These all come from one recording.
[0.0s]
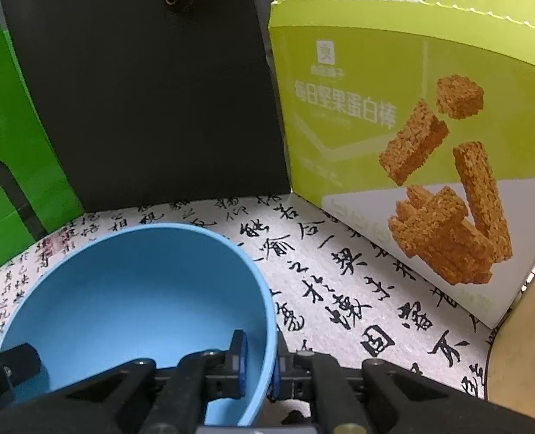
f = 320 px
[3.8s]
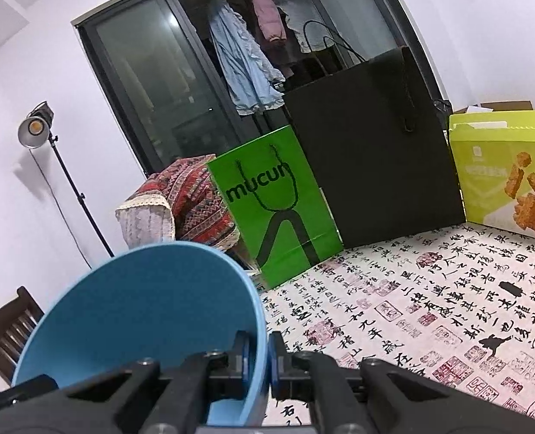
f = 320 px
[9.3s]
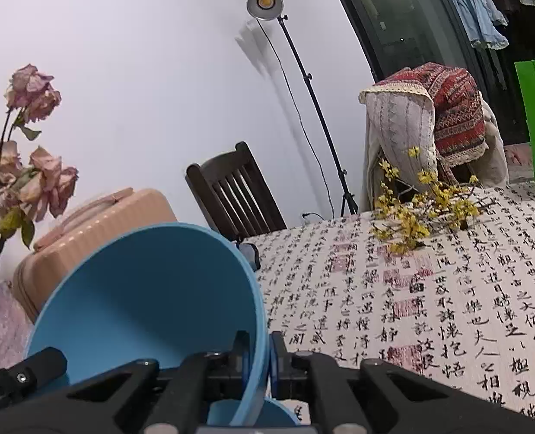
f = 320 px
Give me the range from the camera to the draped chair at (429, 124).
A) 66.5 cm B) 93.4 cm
B) 93.4 cm

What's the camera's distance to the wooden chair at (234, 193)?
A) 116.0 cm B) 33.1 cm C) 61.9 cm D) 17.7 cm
A) 116.0 cm

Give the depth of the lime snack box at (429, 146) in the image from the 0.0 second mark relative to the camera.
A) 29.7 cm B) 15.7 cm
B) 15.7 cm

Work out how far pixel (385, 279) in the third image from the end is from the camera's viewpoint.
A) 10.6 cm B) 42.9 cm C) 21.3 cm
C) 21.3 cm

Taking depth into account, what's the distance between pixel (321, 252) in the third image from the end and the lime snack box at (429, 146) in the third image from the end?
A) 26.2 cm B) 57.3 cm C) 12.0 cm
C) 12.0 cm

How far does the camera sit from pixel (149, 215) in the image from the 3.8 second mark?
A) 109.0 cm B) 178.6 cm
A) 109.0 cm

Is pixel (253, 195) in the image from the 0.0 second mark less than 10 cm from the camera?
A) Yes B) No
B) No

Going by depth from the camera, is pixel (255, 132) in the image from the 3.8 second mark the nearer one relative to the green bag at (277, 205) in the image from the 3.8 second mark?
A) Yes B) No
B) No

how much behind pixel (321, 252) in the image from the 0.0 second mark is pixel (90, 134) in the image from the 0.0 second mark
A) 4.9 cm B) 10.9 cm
A) 4.9 cm

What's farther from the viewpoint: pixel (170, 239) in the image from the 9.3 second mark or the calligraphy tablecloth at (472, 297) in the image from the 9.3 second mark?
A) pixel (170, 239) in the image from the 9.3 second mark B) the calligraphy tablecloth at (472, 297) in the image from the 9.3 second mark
B) the calligraphy tablecloth at (472, 297) in the image from the 9.3 second mark

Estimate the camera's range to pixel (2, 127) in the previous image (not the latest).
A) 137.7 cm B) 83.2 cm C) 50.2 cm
A) 137.7 cm

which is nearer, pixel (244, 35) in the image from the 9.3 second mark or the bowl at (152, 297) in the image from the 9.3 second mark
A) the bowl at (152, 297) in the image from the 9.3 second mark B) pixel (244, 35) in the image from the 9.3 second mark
A) the bowl at (152, 297) in the image from the 9.3 second mark

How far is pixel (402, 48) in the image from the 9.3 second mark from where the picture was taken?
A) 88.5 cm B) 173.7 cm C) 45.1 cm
B) 173.7 cm

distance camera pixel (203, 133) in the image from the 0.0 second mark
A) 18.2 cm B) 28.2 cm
B) 28.2 cm

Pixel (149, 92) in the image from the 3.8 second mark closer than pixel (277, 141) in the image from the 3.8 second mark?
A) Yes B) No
B) No

